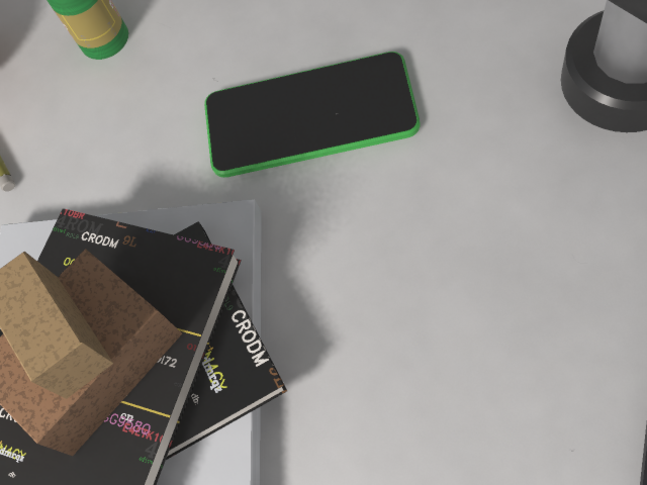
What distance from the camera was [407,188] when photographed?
0.538 m

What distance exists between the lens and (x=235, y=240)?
0.518m

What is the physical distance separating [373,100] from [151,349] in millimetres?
245

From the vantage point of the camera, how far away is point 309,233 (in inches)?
21.08

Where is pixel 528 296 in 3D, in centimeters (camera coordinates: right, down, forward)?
(13.1, 3.5, 49.2)

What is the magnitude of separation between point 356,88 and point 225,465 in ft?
0.929

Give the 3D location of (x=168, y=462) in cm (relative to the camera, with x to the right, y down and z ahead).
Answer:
(-9.3, 13.2, 46.4)

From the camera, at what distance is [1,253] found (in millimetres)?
544

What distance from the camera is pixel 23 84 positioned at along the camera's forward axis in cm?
63.3

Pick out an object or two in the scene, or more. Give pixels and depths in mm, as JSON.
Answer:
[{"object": "phone", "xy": [310, 114], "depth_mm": 566}, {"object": "box", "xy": [48, 328], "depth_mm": 385}]

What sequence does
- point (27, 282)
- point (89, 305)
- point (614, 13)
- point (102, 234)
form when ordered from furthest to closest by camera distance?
point (102, 234), point (614, 13), point (89, 305), point (27, 282)

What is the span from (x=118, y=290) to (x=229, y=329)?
77 mm

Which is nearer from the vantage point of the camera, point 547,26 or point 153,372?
point 153,372

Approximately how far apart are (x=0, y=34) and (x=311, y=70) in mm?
284

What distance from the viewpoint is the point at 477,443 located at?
1.510 feet

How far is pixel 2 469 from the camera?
0.445m

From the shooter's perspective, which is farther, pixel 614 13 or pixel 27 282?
pixel 614 13

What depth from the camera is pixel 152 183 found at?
0.573 meters
